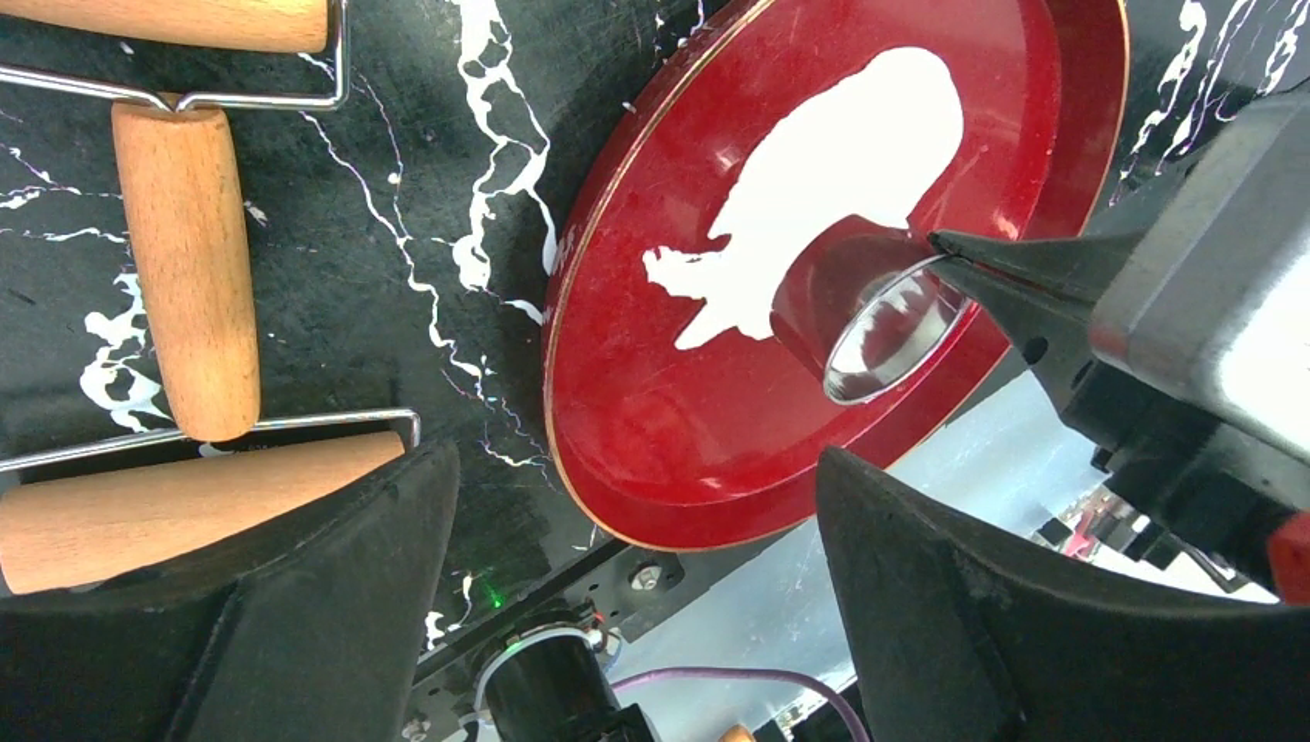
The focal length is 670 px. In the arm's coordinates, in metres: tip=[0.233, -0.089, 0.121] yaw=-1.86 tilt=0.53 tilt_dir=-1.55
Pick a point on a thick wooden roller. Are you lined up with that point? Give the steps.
Thick wooden roller: at (179, 181)
Where the gripper would land: (479, 246)
Error right in the image ~ -0.068 m
Error up in the image ~ 0.047 m
Image right, in the arm's axes = (cos(yaw), sin(yaw)) = (cos(-1.86), sin(-1.86)) = (-0.285, -0.958)
Image up, in the arm's axes = (-sin(yaw), cos(yaw)) = (0.958, -0.285)
Move = error right * image right + error up * image up = -0.068 * (-0.285, -0.958) + 0.047 * (0.958, -0.285) = (0.064, 0.052) m
Target = tip + move = (0.233, -0.089) + (0.064, 0.052) = (0.297, -0.037) m
Length of the move = sqrt(0.064**2 + 0.052**2) = 0.082 m
Lined up (within 0.02 m)? 0.082 >= 0.02, so no
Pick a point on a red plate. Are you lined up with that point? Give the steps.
Red plate: at (879, 108)
Where the gripper would land: (479, 246)
Error right in the image ~ 0.161 m
Error up in the image ~ 0.021 m
Image right, in the arm's axes = (cos(yaw), sin(yaw)) = (cos(-1.86), sin(-1.86)) = (-0.285, -0.958)
Image up, in the arm's axes = (-sin(yaw), cos(yaw)) = (0.958, -0.285)
Move = error right * image right + error up * image up = 0.161 * (-0.285, -0.958) + 0.021 * (0.958, -0.285) = (-0.026, -0.160) m
Target = tip + move = (0.233, -0.089) + (-0.026, -0.160) = (0.207, -0.249) m
Length of the move = sqrt((-0.026)**2 + (-0.160)**2) = 0.162 m
Lined up (within 0.02 m)? 0.162 >= 0.02, so no
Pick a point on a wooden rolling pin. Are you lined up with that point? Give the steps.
Wooden rolling pin: at (93, 526)
Where the gripper would land: (479, 246)
Error right in the image ~ -0.126 m
Error up in the image ~ -0.041 m
Image right, in the arm's axes = (cos(yaw), sin(yaw)) = (cos(-1.86), sin(-1.86)) = (-0.285, -0.958)
Image up, in the arm's axes = (-sin(yaw), cos(yaw)) = (0.958, -0.285)
Move = error right * image right + error up * image up = -0.126 * (-0.285, -0.958) + (-0.041) * (0.958, -0.285) = (-0.003, 0.132) m
Target = tip + move = (0.233, -0.089) + (-0.003, 0.132) = (0.230, 0.043) m
Length of the move = sqrt((-0.003)**2 + 0.132**2) = 0.132 m
Lined up (within 0.02 m)? 0.132 >= 0.02, so no
